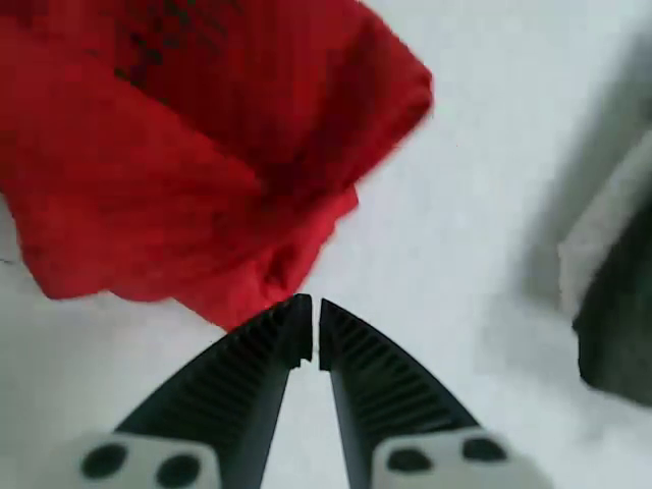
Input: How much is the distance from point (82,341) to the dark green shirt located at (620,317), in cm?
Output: 21
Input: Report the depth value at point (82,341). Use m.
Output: 0.19
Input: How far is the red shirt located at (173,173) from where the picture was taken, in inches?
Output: 7
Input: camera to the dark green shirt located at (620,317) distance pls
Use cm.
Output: 17
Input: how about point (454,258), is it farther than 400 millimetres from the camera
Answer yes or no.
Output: No
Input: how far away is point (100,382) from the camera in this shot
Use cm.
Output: 19
